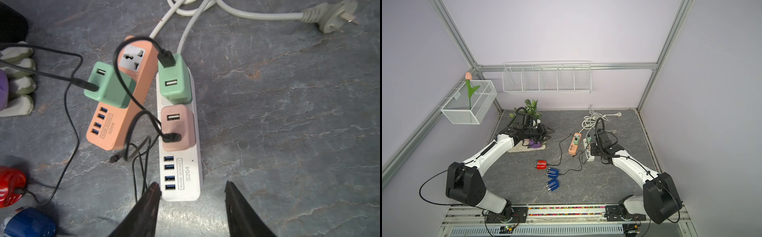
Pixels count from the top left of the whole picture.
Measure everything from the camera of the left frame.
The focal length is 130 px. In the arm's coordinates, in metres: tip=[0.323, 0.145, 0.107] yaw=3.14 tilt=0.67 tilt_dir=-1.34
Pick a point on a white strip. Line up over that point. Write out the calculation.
White strip: at (191, 170)
Spot straight below the gripper: (201, 171)
Error right in the image ≈ -0.012 m
Error up in the image ≈ 0.001 m
Image right, in the arm's axes = (cos(yaw), sin(yaw)) = (cos(3.14), sin(3.14)) = (-1.000, 0.002)
Image up, in the arm's axes = (-sin(yaw), cos(yaw)) = (-0.002, -1.000)
Move = error right * image right + error up * image up = -0.012 * (-1.000, 0.002) + 0.001 * (-0.002, -1.000) = (0.012, -0.001) m
Target = tip + move = (0.323, 0.145) + (0.012, -0.001) = (0.335, 0.144) m
Distance to move = sqrt(0.012^2 + (-0.001)^2) = 0.012 m
Lined up already (within 0.02 m)? 0.012 < 0.02, so yes
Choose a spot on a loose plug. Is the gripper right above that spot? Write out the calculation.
Loose plug: at (115, 157)
Spot straight below the gripper: (201, 171)
Error right in the image ≈ -0.131 m
Error up in the image ≈ 0.009 m
Image right, in the arm's axes = (cos(yaw), sin(yaw)) = (cos(3.14), sin(3.14)) = (-1.000, 0.002)
Image up, in the arm's axes = (-sin(yaw), cos(yaw)) = (-0.002, -1.000)
Move = error right * image right + error up * image up = -0.131 * (-1.000, 0.002) + 0.009 * (-0.002, -1.000) = (0.131, -0.009) m
Target = tip + move = (0.323, 0.145) + (0.131, -0.009) = (0.454, 0.136) m
Distance to move = sqrt(0.131^2 + (-0.009)^2) = 0.131 m
Lined up (within 0.02 m)? 0.131 >= 0.02, so no
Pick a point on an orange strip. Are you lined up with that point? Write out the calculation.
Orange strip: at (123, 127)
Spot straight below the gripper: (201, 171)
Error right in the image ≈ -0.111 m
Error up in the image ≈ 0.051 m
Image right, in the arm's axes = (cos(yaw), sin(yaw)) = (cos(3.14), sin(3.14)) = (-1.000, 0.002)
Image up, in the arm's axes = (-sin(yaw), cos(yaw)) = (-0.002, -1.000)
Move = error right * image right + error up * image up = -0.111 * (-1.000, 0.002) + 0.051 * (-0.002, -1.000) = (0.111, -0.051) m
Target = tip + move = (0.323, 0.145) + (0.111, -0.051) = (0.434, 0.094) m
Distance to move = sqrt(0.111^2 + (-0.051)^2) = 0.122 m
Lined up (within 0.02 m)? 0.122 >= 0.02, so no
